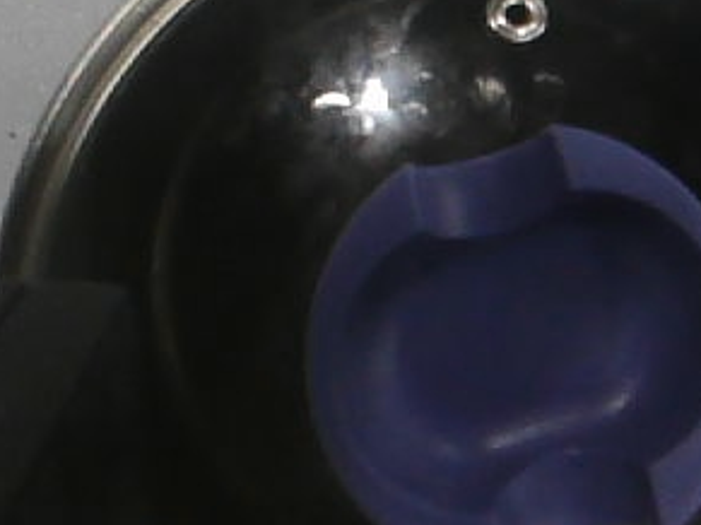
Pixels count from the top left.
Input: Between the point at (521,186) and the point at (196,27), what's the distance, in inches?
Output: About 2.9 in apart.
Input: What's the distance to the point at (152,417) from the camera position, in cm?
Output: I'd estimate 20.9 cm.
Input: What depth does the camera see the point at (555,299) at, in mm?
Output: Somewhere near 167 mm.
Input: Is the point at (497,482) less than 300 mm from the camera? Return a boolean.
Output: true
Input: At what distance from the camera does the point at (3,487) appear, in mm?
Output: About 86 mm.
